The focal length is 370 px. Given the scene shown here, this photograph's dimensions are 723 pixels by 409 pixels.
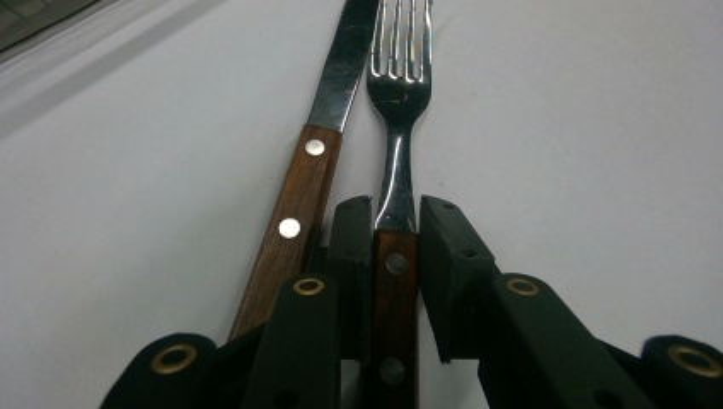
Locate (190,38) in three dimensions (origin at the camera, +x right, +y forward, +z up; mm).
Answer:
(-67, 143, 65)

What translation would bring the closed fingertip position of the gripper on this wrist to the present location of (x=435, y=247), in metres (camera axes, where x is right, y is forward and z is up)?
(0.007, -0.031, -0.002)

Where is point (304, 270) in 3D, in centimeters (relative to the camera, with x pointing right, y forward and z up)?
(-1.4, 8.8, -1.6)

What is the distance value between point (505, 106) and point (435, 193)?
0.153 ft

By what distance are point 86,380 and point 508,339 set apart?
0.103 metres

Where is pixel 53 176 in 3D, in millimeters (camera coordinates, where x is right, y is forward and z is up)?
(-98, 117, 9)

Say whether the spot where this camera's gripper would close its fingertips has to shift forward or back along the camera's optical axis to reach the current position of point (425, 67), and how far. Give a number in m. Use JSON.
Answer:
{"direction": "forward", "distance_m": 0.023}

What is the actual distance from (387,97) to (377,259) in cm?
6.6

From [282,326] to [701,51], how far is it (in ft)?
0.641

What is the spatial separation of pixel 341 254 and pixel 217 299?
0.160ft

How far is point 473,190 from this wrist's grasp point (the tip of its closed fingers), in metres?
0.030

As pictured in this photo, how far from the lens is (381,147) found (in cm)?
12.5

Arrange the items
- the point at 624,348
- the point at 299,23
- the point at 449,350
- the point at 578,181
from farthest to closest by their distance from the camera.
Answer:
the point at 299,23, the point at 578,181, the point at 624,348, the point at 449,350

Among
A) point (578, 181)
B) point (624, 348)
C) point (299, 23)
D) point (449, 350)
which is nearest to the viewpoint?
point (449, 350)

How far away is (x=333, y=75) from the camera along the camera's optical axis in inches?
5.28

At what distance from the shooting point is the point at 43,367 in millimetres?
94

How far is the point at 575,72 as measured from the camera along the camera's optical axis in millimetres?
143

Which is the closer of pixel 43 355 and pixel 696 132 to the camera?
pixel 43 355

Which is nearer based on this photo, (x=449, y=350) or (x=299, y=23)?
(x=449, y=350)

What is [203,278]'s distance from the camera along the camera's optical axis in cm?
10.5

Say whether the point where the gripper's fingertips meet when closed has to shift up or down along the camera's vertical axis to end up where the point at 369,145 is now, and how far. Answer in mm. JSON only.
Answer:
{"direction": "up", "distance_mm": 27}

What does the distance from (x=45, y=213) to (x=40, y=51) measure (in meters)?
0.069

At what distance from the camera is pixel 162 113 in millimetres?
128

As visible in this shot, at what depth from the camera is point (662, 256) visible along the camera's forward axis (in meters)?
0.112

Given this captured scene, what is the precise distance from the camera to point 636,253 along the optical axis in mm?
113

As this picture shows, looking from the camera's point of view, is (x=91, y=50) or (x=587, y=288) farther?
(x=91, y=50)

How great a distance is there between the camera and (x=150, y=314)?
10.0 cm
